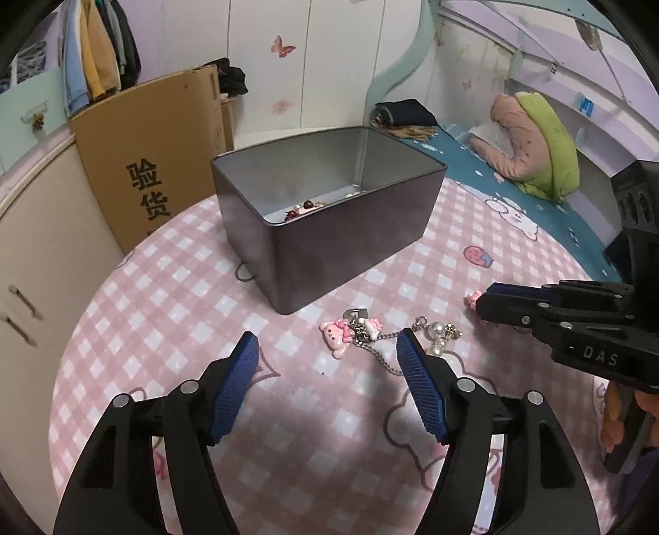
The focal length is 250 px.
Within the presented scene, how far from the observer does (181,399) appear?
0.064 m

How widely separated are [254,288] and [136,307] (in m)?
0.091

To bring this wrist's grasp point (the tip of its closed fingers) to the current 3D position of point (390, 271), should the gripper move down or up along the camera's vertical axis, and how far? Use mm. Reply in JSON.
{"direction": "up", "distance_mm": 37}

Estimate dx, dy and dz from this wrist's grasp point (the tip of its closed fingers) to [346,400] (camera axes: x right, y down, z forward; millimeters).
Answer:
(11, 31, -10)

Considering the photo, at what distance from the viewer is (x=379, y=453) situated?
10.2cm

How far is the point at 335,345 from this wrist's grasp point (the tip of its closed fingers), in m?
0.014

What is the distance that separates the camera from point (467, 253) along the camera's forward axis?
0.200m

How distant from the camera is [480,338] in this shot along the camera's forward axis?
0.480 feet

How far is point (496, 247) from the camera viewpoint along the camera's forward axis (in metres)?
0.211

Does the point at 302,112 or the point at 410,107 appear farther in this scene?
the point at 302,112

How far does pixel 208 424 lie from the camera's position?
0.195 feet

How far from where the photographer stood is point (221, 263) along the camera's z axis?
0.577 feet

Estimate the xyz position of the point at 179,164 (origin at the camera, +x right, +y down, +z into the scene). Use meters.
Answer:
(-0.427, -0.321, 0.606)

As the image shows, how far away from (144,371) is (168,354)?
21 mm

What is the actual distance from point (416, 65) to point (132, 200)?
5.224 ft

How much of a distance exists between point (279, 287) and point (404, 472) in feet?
0.389

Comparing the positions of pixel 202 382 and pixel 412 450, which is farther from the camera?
pixel 412 450

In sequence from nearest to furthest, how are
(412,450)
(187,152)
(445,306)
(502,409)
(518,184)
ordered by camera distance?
(502,409) < (412,450) < (445,306) < (187,152) < (518,184)

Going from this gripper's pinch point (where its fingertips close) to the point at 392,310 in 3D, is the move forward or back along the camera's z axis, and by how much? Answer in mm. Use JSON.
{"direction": "forward", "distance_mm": 28}

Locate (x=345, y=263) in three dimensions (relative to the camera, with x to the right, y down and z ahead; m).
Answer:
(0.012, -0.006, 0.154)

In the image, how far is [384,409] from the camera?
0.118m

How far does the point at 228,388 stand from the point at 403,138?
1.390 m

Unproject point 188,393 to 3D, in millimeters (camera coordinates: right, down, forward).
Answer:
(-44, 39, 68)

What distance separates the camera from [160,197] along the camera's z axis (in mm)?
659

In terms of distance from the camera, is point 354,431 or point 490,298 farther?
point 490,298

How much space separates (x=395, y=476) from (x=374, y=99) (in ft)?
5.239

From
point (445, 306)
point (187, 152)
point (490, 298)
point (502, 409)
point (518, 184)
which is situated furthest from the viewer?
point (518, 184)
